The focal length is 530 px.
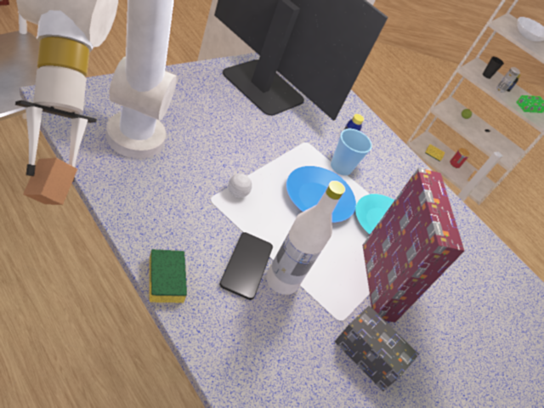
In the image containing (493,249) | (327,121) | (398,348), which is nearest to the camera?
(398,348)

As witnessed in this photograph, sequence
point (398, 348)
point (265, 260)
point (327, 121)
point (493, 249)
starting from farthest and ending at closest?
1. point (327, 121)
2. point (493, 249)
3. point (265, 260)
4. point (398, 348)

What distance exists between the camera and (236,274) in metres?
1.113

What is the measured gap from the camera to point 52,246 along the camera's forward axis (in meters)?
2.103

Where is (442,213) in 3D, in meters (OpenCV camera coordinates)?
(0.327, 0.019, 1.024)

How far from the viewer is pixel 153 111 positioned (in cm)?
115.5

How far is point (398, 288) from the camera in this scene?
3.531 ft

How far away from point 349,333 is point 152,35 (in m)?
0.685

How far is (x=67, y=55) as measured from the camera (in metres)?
0.797

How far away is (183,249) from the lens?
1.125 metres

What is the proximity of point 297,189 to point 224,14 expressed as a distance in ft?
2.008

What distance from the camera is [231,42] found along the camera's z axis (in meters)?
2.594

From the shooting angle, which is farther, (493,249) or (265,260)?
(493,249)

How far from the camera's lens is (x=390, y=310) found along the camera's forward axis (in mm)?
1130

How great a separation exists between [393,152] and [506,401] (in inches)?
29.21

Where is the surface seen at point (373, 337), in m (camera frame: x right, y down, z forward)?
(0.197, 0.260, 1.036)

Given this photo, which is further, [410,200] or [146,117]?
[146,117]

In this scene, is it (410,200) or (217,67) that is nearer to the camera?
(410,200)

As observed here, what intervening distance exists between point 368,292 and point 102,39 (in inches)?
29.76

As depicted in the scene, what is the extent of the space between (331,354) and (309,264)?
0.613 ft

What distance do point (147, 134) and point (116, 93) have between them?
13.3 centimetres

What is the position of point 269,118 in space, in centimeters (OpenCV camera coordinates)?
(-0.6, -24.1, 150.6)

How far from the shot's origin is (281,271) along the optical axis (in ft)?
3.542
